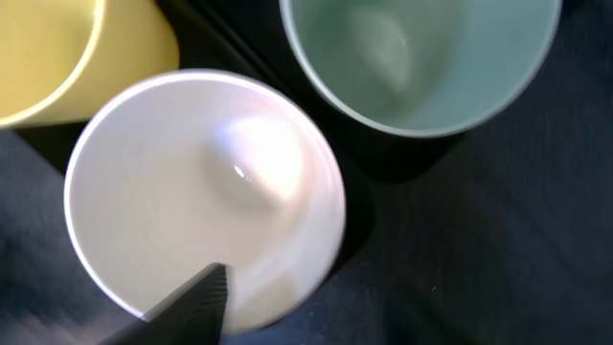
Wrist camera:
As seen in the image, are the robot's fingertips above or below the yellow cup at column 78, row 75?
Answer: Below
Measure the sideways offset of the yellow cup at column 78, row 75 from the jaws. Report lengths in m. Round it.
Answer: 0.06 meters to the left
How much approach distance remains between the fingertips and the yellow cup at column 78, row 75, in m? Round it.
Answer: 0.01 meters
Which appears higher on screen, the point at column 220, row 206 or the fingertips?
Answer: The point at column 220, row 206
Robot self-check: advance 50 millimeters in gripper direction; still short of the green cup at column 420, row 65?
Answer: Yes
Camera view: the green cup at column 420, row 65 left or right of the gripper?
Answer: Right
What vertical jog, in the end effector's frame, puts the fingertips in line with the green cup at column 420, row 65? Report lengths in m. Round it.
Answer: 0.05 meters up
